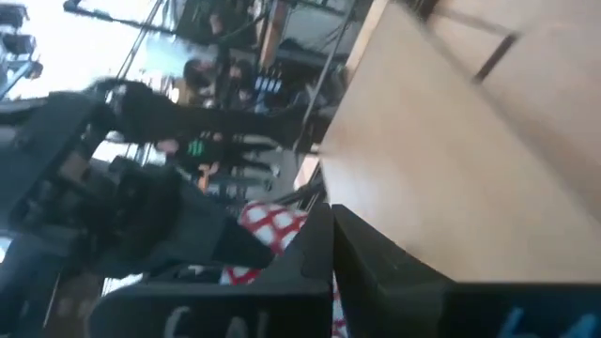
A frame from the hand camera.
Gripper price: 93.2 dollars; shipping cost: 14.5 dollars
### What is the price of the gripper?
93.2 dollars

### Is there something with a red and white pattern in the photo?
Yes, there is.

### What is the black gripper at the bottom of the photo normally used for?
It is used for grasping and holding objects.

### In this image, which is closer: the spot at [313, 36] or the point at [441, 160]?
the point at [441, 160]

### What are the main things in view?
A black gripper, a light tan panel, a red and white patterned item, dark equipment and a blurry background.

